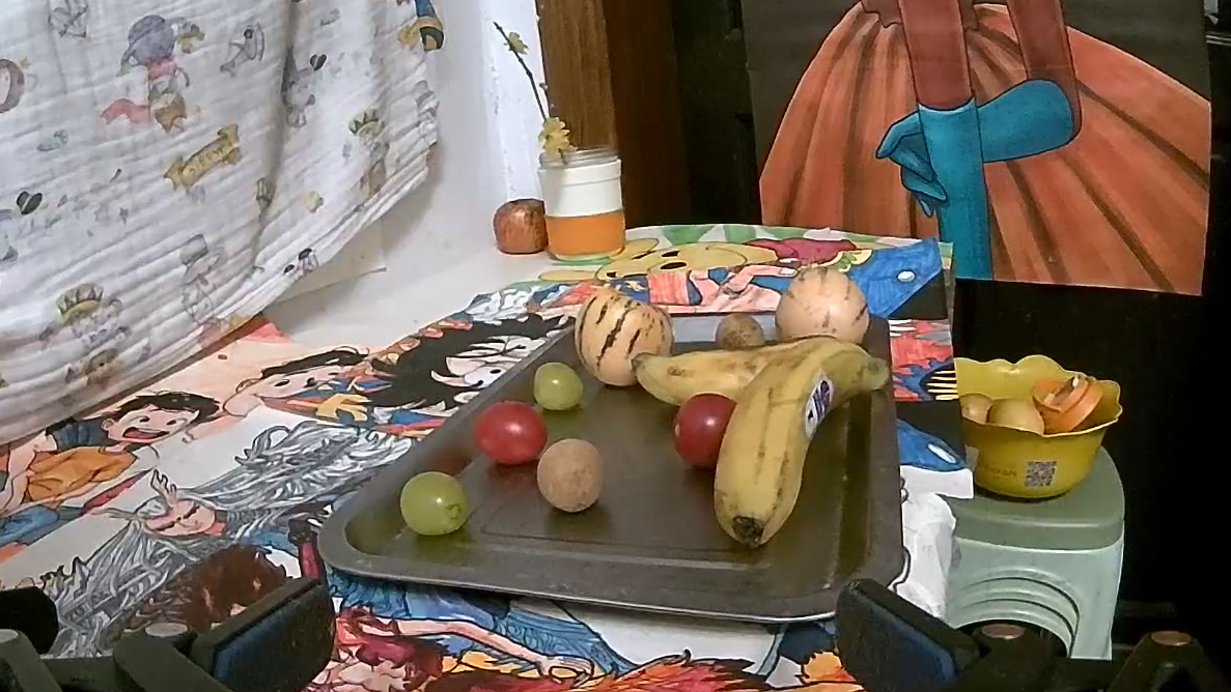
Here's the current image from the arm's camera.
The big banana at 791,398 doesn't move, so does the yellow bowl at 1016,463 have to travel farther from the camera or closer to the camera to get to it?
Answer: Closer
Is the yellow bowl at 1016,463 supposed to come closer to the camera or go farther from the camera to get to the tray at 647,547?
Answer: Closer
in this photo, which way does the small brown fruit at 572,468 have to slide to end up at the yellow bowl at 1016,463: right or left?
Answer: Right
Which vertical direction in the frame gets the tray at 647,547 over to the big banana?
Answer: Up
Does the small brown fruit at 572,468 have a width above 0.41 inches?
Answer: Yes
